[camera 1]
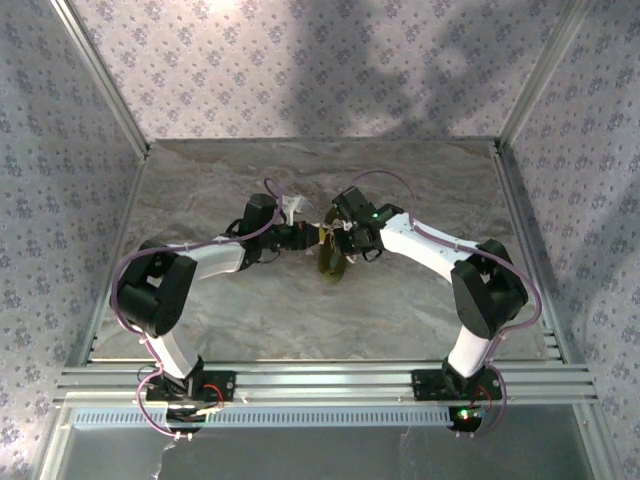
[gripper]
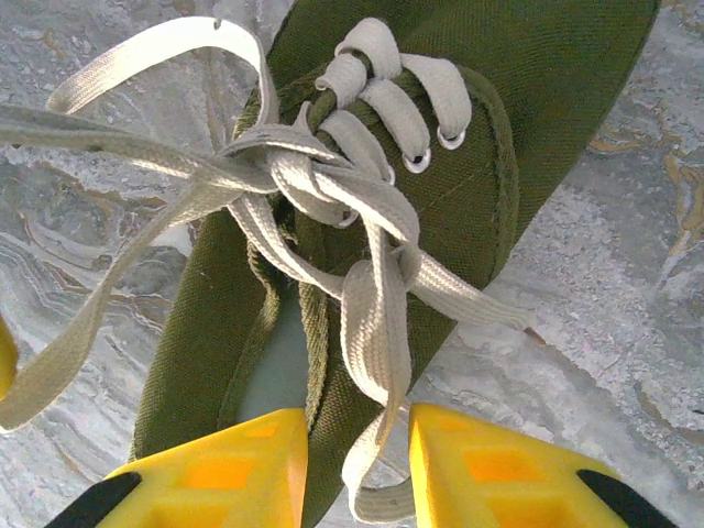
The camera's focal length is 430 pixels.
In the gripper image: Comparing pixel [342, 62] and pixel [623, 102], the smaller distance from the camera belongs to pixel [342, 62].
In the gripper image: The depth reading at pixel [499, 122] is 11.0 cm.
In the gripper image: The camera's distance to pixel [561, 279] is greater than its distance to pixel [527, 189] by 3.9 cm.
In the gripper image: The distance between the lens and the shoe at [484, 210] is 11.4 cm.
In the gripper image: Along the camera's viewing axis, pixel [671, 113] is 14.9 cm out.
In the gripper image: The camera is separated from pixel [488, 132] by 11.0 cm.
